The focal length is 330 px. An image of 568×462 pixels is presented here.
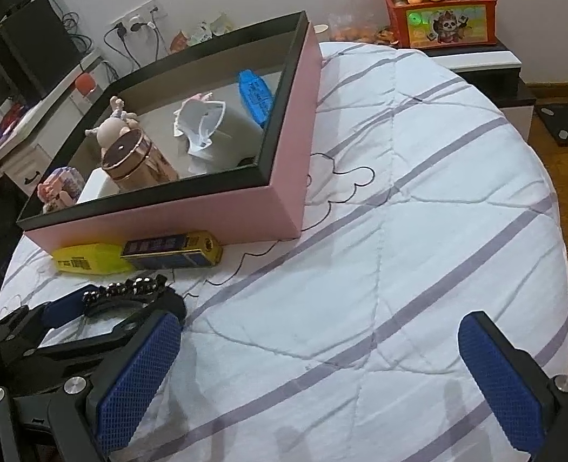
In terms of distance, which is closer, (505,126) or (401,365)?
(401,365)

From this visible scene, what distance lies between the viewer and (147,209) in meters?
0.199

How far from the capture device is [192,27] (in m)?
1.061

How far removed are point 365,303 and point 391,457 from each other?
7.7cm

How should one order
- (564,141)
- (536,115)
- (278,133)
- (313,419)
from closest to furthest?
(313,419) < (278,133) < (564,141) < (536,115)

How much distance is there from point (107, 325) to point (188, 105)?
0.569 ft

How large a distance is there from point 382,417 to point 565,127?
1435 mm

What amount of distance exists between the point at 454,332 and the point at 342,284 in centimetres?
6.2

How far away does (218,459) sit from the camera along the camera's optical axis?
137 mm

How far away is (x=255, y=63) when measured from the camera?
34.2cm

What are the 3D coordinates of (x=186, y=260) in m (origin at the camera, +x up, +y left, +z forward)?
(-0.019, 0.064, 0.212)

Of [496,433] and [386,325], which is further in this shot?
[386,325]

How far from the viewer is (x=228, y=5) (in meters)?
0.981

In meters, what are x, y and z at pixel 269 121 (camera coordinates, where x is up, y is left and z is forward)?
(0.060, 0.008, 0.178)

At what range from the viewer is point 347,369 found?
144 millimetres

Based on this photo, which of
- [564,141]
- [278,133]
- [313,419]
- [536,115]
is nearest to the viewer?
[313,419]

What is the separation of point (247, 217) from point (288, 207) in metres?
0.025

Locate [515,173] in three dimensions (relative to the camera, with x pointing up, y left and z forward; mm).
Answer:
(35, -142, 169)

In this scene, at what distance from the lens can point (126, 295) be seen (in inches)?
7.86

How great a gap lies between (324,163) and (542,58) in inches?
55.20

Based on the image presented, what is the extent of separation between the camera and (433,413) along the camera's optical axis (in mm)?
118

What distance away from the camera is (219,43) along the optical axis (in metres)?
0.329

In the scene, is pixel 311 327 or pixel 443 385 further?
pixel 311 327
